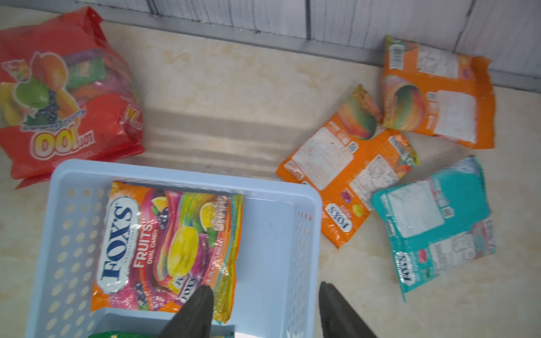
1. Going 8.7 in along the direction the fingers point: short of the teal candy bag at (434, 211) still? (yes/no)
No.
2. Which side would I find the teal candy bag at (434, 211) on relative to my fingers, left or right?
Looks like right.
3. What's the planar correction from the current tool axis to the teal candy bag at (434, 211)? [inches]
Shift 8.6 in right and 2.3 in down.
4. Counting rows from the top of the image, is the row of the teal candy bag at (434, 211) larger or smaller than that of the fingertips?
The row number is smaller for the teal candy bag at (434, 211).
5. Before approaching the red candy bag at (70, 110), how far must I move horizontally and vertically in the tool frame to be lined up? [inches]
It's 8.5 in left and 2.3 in up.
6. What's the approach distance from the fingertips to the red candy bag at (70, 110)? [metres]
Around 0.153 m to go.
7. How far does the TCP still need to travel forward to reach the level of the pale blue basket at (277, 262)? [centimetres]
11.9 cm.
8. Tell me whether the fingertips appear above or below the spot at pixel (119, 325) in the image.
The fingertips appear above the spot at pixel (119, 325) in the image.
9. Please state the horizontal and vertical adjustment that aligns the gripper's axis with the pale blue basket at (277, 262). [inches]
Shift 0.5 in right and 4.6 in down.
